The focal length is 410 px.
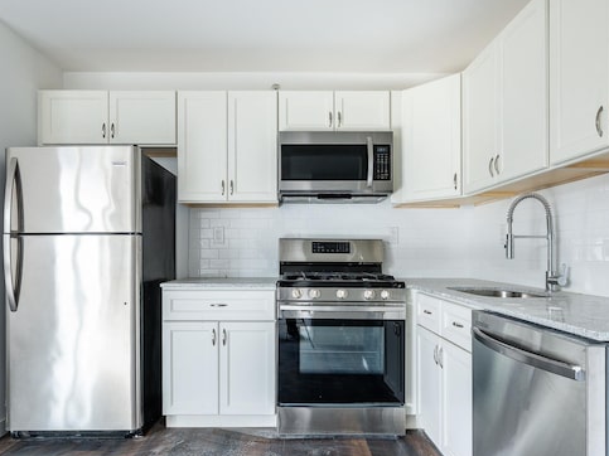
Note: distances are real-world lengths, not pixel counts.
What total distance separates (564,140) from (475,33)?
136 centimetres

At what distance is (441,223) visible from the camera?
10.5 feet

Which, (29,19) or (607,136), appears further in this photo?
(29,19)

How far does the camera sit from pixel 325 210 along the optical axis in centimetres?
314

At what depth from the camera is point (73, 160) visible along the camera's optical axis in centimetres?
228

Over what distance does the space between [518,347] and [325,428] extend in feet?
4.69

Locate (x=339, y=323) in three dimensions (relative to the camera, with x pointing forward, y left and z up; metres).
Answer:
(2.45, -0.21, -0.58)

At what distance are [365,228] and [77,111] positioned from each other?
88.1 inches

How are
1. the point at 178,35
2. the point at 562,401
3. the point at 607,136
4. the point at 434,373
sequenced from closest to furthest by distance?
1. the point at 562,401
2. the point at 607,136
3. the point at 434,373
4. the point at 178,35

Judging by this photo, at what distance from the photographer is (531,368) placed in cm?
128

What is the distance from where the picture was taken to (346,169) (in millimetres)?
2722

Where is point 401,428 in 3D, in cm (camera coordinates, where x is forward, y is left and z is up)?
(241, -57, -120)

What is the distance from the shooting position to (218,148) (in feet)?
9.22

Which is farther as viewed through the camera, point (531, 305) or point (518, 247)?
point (518, 247)

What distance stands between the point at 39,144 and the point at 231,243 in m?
1.50

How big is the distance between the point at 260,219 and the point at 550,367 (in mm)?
2268

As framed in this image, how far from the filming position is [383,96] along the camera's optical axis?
2.86m

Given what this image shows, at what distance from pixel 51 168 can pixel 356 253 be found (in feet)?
6.76

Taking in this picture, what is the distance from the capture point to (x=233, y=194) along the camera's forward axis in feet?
9.23

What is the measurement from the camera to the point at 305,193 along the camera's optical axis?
9.03ft

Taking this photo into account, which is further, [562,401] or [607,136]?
[607,136]

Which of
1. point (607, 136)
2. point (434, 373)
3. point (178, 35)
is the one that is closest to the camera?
point (607, 136)

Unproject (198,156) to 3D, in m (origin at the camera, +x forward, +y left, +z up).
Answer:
(2.81, 0.74, 0.49)
